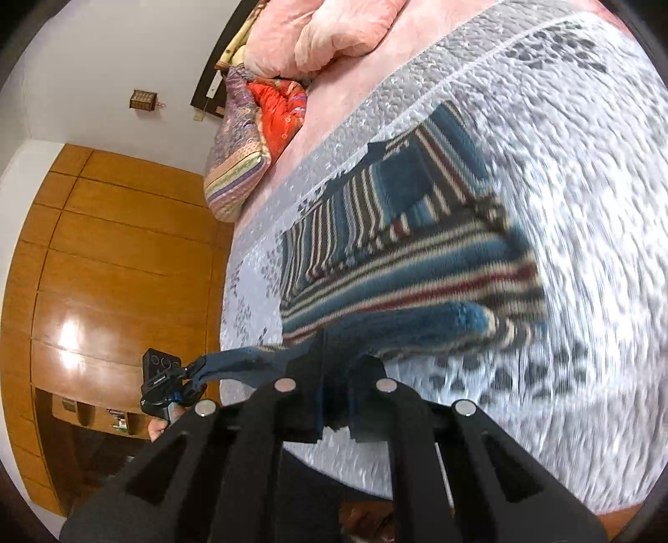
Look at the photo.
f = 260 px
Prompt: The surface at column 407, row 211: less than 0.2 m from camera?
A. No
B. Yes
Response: A.

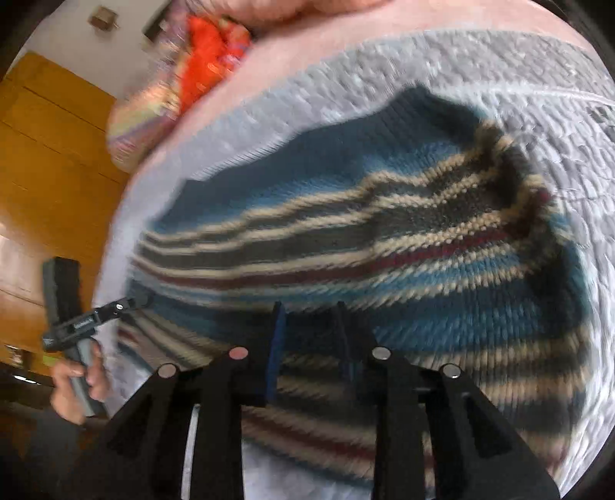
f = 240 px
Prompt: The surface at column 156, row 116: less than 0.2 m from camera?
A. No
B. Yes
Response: A.

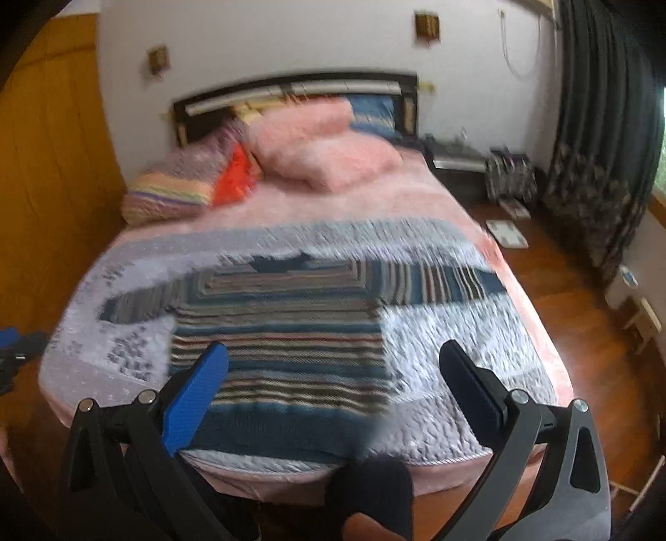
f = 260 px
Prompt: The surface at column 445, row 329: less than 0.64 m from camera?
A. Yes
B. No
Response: A.

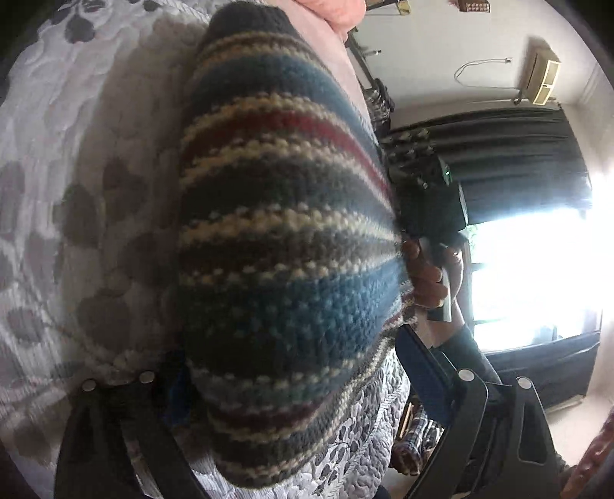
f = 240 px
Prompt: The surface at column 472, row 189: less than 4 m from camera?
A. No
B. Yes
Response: B.

